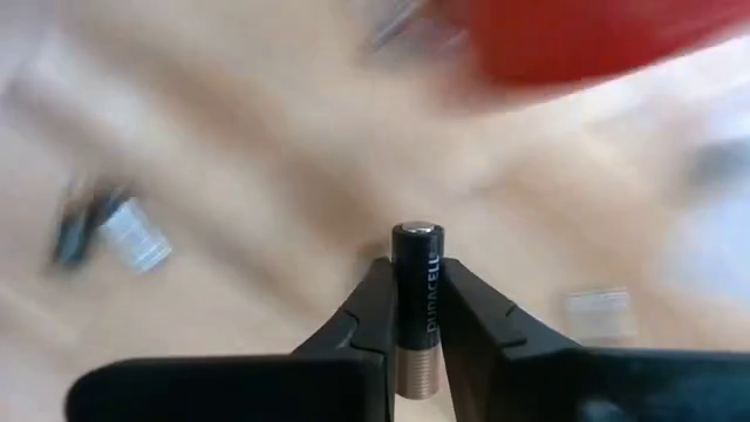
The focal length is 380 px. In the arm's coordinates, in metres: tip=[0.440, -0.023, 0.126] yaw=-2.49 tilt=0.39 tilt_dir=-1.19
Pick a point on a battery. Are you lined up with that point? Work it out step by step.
Battery: at (417, 311)
Spot straight below the gripper: (418, 276)
Gap right in the picture ~ -0.003 m
Gap up in the picture ~ -0.006 m
Picture right, in the arm's axes = (cos(yaw), sin(yaw)) = (cos(-2.49), sin(-2.49)) = (-0.795, -0.606)
Picture up, in the arm's axes = (-sin(yaw), cos(yaw)) = (0.606, -0.795)
Move = gap right * picture right + gap up * picture up = -0.003 * (-0.795, -0.606) + (-0.006) * (0.606, -0.795) = (-0.001, 0.007) m
New position = tip + move = (0.440, -0.023) + (-0.001, 0.007) = (0.439, -0.016) m
Length of the move = sqrt((-0.001)**2 + 0.007**2) = 0.007 m
Lined up (within 0.02 m)? 0.007 < 0.02, so yes
